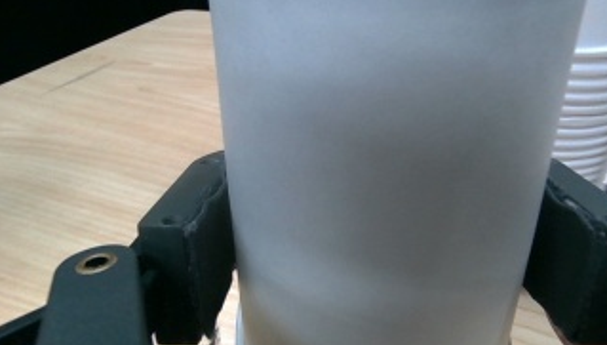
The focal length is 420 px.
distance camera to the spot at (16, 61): 107 centimetres
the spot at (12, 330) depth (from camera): 7 centimetres
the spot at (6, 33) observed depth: 104 centimetres
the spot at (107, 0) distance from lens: 126 centimetres
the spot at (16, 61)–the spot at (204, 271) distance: 126 centimetres
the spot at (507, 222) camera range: 6 centimetres
